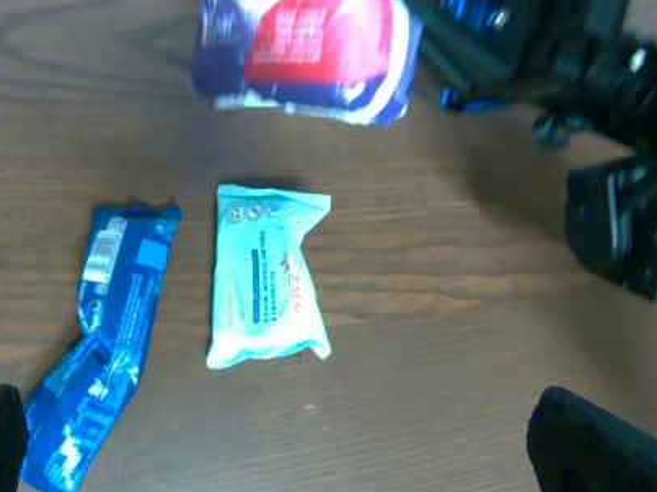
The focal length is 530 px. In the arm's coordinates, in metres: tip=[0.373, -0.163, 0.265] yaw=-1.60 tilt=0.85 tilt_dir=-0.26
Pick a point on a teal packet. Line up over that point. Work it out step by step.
Teal packet: pixel (268, 325)
Going straight down, the gripper lands at: (164, 427)
Error right in the image ≈ 0.058 m
Error up in the image ≈ 0.063 m
Image right, in the arm's axes = (cos(yaw), sin(yaw)) = (cos(-1.60), sin(-1.60)) = (-0.029, -1.000)
Image up, in the arm's axes = (-sin(yaw), cos(yaw)) = (1.000, -0.029)
Move = error right * image right + error up * image up = 0.058 * (-0.029, -1.000) + 0.063 * (1.000, -0.029) = (0.061, -0.060) m
Target = tip + move = (0.373, -0.163) + (0.061, -0.060) = (0.434, -0.223) m
Distance to move = sqrt(0.061^2 + (-0.060)^2) = 0.086 m
Lined up before moving (within 0.02 m)? 0.086 >= 0.02, so no
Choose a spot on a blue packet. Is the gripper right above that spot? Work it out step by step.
Blue packet: pixel (77, 404)
Going straight down, the gripper lands at: (164, 427)
Error right in the image ≈ -0.052 m
Error up in the image ≈ 0.010 m
Image right, in the arm's axes = (cos(yaw), sin(yaw)) = (cos(-1.60), sin(-1.60)) = (-0.029, -1.000)
Image up, in the arm's axes = (-sin(yaw), cos(yaw)) = (1.000, -0.029)
Move = error right * image right + error up * image up = -0.052 * (-0.029, -1.000) + 0.010 * (1.000, -0.029) = (0.012, 0.052) m
Target = tip + move = (0.373, -0.163) + (0.012, 0.052) = (0.385, -0.111) m
Distance to move = sqrt(0.012^2 + 0.052^2) = 0.053 m
Lined up (within 0.02 m)? 0.053 >= 0.02, so no
